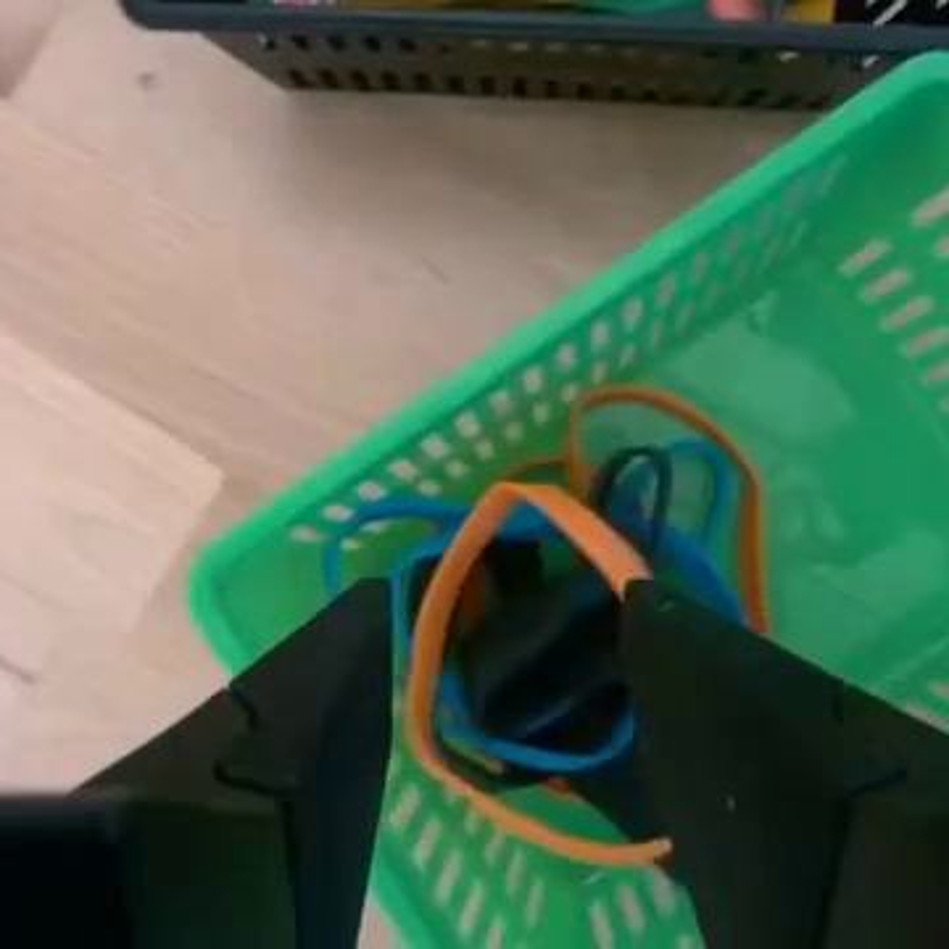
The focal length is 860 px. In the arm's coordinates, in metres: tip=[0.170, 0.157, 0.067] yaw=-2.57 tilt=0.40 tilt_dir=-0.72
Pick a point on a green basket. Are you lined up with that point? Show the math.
Green basket: pixel (897, 307)
Spot straight below the gripper: (528, 569)
Offset right in the picture ≈ 0.075 m
Offset up in the picture ≈ 0.053 m
Picture right, in the arm's axes = (cos(yaw), sin(yaw)) = (cos(-2.57), sin(-2.57)) = (-0.841, -0.541)
Picture up, in the arm's axes = (-sin(yaw), cos(yaw)) = (0.541, -0.841)
Move = offset right × picture right + offset up × picture up = 0.075 × (-0.841, -0.541) + 0.053 × (0.541, -0.841) = (-0.034, -0.085) m
New position = tip + move = (0.170, 0.157) + (-0.034, -0.085) = (0.136, 0.072) m
Length of the move = √((-0.034)² + (-0.085)²) = 0.092 m
Lined up (within 0.02 m)? 0.092 ≥ 0.02, so no
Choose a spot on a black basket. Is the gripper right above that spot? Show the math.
Black basket: pixel (523, 54)
Spot straight below the gripper: (528, 569)
Offset right in the picture ≈ -0.002 m
Offset up in the picture ≈ 0.097 m
Picture right, in the arm's axes = (cos(yaw), sin(yaw)) = (cos(-2.57), sin(-2.57)) = (-0.841, -0.541)
Picture up, in the arm's axes = (-sin(yaw), cos(yaw)) = (0.541, -0.841)
Move = offset right × picture right + offset up × picture up = -0.002 × (-0.841, -0.541) + 0.097 × (0.541, -0.841) = (0.054, -0.080) m
New position = tip + move = (0.170, 0.157) + (0.054, -0.080) = (0.224, 0.077) m
Length of the move = √(0.054² + (-0.080)²) = 0.097 m
Lined up (within 0.02 m)? 0.097 ≥ 0.02, so no
